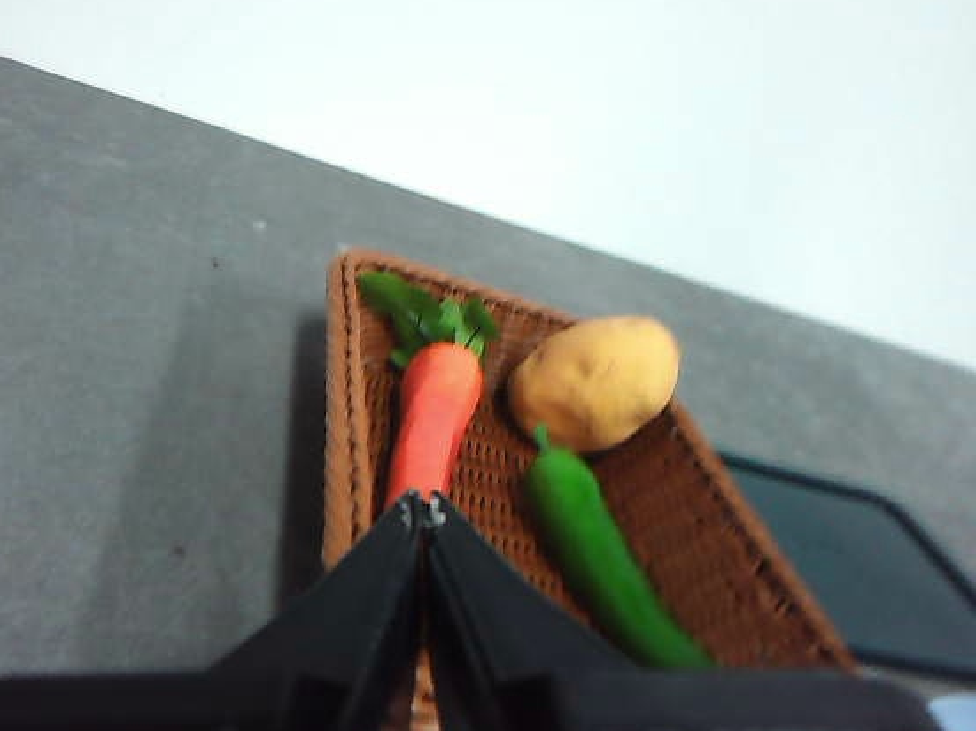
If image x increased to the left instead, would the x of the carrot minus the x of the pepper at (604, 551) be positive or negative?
positive
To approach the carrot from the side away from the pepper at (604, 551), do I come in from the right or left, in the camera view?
left
